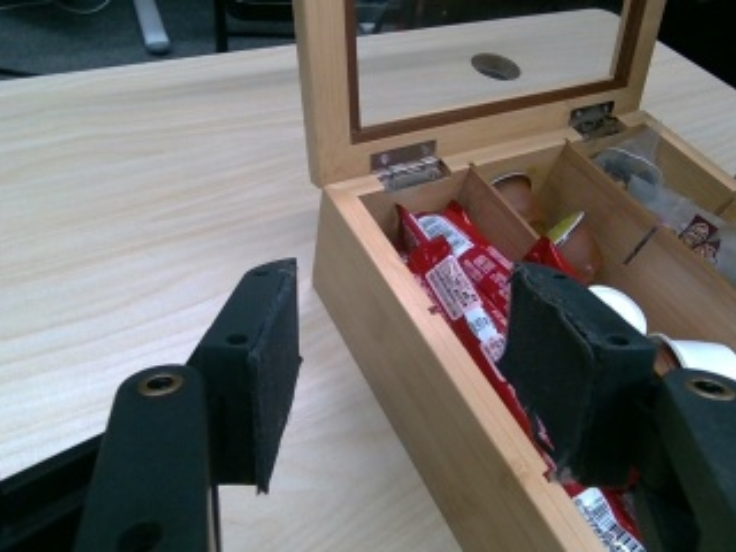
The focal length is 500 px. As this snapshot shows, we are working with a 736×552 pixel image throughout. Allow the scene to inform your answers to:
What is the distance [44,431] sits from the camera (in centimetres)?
21.5

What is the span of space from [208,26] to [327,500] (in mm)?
1814

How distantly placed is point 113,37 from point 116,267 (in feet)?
5.304

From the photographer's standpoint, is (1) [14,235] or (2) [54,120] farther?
(2) [54,120]

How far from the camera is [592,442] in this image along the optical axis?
0.248 ft

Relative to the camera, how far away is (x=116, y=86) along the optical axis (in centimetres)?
37.7

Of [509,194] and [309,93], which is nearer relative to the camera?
[309,93]

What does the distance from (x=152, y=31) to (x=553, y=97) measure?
5.284ft

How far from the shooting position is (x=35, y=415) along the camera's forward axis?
0.716 feet

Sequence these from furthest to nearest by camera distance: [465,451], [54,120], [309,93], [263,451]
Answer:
[54,120], [309,93], [465,451], [263,451]

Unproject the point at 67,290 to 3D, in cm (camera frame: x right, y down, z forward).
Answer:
(-15.8, 0.8, 26.0)

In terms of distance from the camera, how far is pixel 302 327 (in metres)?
0.268

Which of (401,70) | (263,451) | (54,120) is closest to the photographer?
(263,451)

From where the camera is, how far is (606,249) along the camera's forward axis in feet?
0.908

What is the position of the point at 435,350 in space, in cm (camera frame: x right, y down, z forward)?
(2.5, 2.7, 18.3)

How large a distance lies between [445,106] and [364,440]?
0.553 feet

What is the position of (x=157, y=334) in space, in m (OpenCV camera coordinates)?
(-0.107, 0.030, 0.252)

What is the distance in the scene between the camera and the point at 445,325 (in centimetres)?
19.0

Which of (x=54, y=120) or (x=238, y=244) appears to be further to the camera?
(x=54, y=120)

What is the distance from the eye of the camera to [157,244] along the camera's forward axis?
0.942ft

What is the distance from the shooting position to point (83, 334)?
24.6 cm

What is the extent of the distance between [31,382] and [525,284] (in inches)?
9.14

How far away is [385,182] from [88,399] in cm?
17.0
